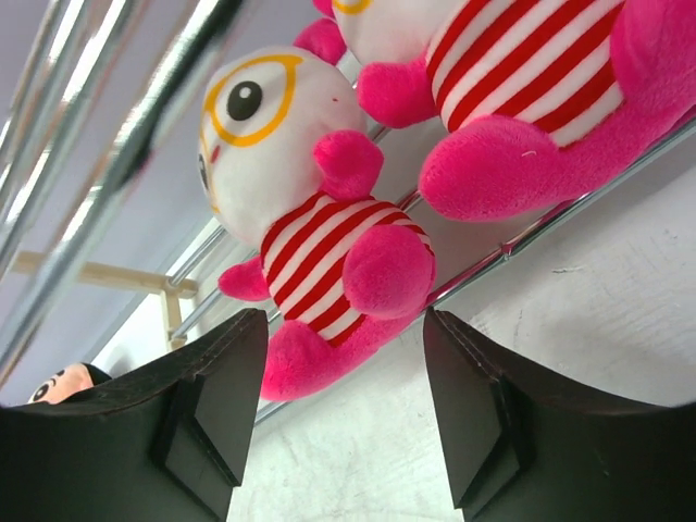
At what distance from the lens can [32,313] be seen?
12.7 centimetres

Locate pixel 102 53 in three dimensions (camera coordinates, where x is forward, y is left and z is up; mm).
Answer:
(127, 73, 62)

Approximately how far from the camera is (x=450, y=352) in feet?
0.359

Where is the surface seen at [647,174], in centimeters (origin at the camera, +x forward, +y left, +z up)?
(18.9, -13.5, 3.8)

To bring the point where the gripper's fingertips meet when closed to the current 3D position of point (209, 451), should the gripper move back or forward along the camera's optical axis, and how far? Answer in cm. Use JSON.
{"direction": "back", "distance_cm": 5.8}

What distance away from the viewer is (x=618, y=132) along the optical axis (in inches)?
5.68

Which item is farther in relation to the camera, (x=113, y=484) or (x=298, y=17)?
(x=298, y=17)

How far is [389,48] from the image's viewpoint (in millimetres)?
183

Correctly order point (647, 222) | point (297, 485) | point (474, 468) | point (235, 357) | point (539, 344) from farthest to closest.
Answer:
1. point (297, 485)
2. point (539, 344)
3. point (647, 222)
4. point (235, 357)
5. point (474, 468)

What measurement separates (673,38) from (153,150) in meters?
0.144

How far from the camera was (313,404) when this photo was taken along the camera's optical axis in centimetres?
29.9

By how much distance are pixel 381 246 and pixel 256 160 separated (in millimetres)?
81

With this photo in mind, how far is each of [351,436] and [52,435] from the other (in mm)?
247

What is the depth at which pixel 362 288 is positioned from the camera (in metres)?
0.166

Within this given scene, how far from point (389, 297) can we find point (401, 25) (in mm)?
112

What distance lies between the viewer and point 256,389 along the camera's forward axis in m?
0.132

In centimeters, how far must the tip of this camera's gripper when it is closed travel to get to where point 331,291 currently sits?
4.8

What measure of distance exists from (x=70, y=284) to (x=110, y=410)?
7.7 cm

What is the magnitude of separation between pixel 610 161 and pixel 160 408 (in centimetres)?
16.1

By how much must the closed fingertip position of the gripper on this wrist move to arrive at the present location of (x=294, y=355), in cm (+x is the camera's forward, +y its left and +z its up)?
(5.7, 2.2, -2.7)

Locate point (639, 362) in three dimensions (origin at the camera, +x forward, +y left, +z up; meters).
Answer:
(0.177, -0.123, -0.043)

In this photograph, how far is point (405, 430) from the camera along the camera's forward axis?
0.247 metres

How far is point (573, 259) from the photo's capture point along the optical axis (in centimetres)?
20.3

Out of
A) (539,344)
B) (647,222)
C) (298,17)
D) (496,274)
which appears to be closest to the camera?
(647,222)

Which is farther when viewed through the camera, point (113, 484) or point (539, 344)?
point (539, 344)

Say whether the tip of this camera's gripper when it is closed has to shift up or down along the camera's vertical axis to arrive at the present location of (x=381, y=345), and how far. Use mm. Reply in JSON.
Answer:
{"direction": "down", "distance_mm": 23}

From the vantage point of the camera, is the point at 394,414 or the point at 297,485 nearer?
the point at 394,414
